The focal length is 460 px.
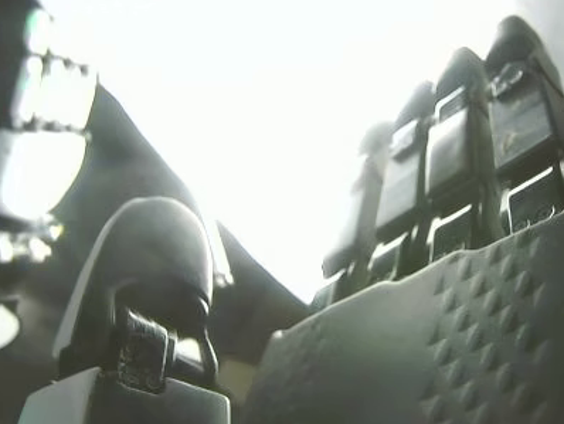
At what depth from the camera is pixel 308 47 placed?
0.45 meters

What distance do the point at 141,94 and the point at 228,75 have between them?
171 millimetres

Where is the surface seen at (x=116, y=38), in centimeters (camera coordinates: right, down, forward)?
(-19.0, -20.4, 59.3)

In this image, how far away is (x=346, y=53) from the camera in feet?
1.40

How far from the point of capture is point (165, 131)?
69.9 cm

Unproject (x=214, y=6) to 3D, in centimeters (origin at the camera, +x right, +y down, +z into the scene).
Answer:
(-6.4, -20.1, 47.5)

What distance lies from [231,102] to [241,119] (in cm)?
2.4

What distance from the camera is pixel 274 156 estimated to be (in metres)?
0.60

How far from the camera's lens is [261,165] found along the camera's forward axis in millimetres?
636

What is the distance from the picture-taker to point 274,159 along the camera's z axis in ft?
2.00

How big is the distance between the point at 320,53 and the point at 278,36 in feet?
0.15

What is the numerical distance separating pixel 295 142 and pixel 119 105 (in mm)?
286

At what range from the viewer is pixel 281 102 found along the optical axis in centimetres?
52.5

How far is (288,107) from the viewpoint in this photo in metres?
0.52

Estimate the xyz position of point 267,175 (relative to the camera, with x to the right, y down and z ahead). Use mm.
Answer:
(-19, -50, 645)

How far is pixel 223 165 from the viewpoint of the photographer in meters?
0.69

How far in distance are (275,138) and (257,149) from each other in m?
0.04
